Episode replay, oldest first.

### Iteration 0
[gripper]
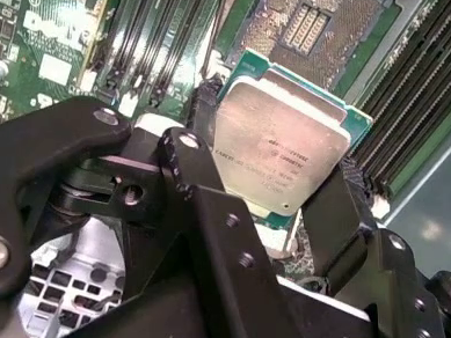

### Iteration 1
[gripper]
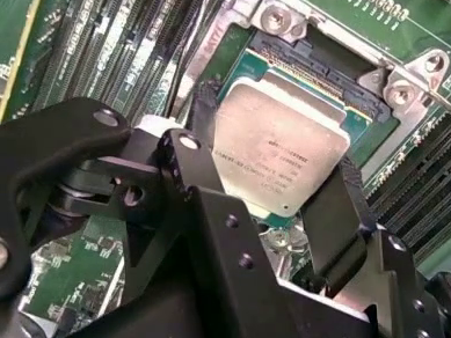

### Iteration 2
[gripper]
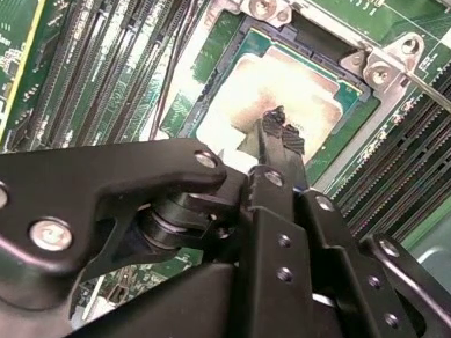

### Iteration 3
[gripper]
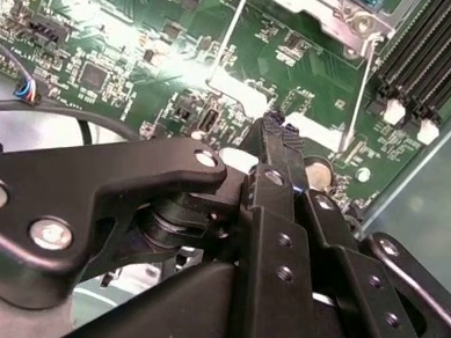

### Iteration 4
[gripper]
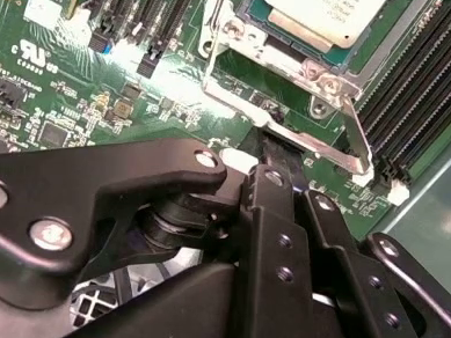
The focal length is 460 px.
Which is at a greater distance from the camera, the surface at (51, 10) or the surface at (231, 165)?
The surface at (51, 10)
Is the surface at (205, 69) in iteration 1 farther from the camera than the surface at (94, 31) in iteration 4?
No
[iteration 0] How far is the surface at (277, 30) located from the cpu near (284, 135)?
7.2 cm
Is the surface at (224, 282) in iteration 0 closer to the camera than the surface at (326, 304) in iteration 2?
Yes
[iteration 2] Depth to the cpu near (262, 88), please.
15.8 cm
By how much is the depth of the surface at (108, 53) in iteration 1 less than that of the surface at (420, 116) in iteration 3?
7.0 cm
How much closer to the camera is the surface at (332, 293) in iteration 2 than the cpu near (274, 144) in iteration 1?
4.9 cm
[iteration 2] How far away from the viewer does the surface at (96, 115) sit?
17.3 cm
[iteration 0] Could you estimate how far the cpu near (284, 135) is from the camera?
14.6 cm
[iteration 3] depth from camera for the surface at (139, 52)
21.9 cm
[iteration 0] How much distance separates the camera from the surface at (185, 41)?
20.4 cm
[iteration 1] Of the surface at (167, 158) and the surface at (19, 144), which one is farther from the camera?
The surface at (167, 158)
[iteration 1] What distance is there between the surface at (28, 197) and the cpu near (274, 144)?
8.1 cm
